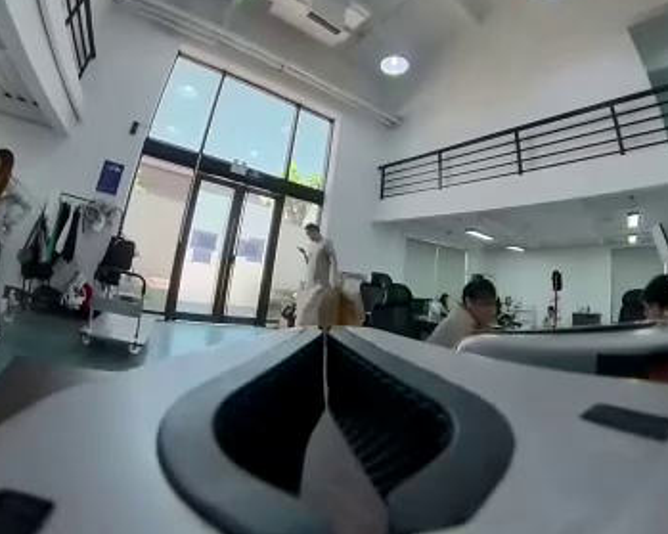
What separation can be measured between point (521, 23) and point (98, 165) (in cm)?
759.7

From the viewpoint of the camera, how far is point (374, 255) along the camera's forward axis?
643.4cm

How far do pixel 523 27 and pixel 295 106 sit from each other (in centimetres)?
488.8

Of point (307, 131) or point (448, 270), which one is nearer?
point (307, 131)

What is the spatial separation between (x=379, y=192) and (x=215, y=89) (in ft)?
13.676

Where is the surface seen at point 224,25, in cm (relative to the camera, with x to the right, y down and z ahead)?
(-190.5, -402.1, 359.3)

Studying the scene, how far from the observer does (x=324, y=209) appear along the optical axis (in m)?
5.855

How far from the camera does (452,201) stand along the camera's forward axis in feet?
15.997

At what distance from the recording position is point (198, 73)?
13.323 feet

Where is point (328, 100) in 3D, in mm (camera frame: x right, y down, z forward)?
(-108, -3557, 5495)

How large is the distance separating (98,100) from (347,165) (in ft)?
15.649

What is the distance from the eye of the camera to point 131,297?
12.297 feet

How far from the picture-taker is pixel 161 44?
132.48 inches

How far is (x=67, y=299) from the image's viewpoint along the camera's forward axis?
2922 millimetres

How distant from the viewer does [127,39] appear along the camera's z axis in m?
2.990

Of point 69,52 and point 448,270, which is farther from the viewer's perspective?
point 448,270

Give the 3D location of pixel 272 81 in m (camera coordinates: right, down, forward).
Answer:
(-1.201, -3.542, 4.713)

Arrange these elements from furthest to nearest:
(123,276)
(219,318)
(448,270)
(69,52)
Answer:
(448,270) > (219,318) > (123,276) > (69,52)

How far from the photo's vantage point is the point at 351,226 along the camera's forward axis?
236.89 inches

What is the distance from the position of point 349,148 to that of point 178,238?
12.880ft

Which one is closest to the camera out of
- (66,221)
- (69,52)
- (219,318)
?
(69,52)

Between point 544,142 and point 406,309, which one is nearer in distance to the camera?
point 406,309

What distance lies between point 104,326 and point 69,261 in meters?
0.988
